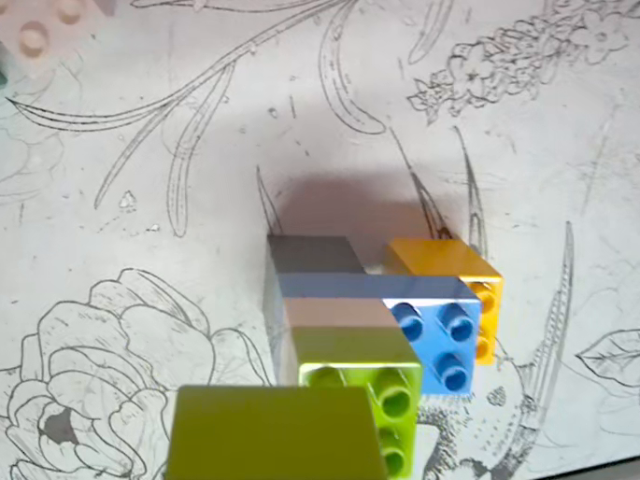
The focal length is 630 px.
1. Is the surface at x=61, y=42 in front of the surface at x=521, y=272, as seen from the camera? Yes or no?
yes
2. Camera-to-surface at x=178, y=67 range, in centimeters?
~22.4 centimeters
3. For the log: distance between the surface at x=343, y=246 and the surface at x=349, y=110, in centimeters?
~4.9 centimeters
4. Work out how far the surface at x=349, y=110 is from the camera's viewpoint. Measure in centimeters.
~23.9 centimeters
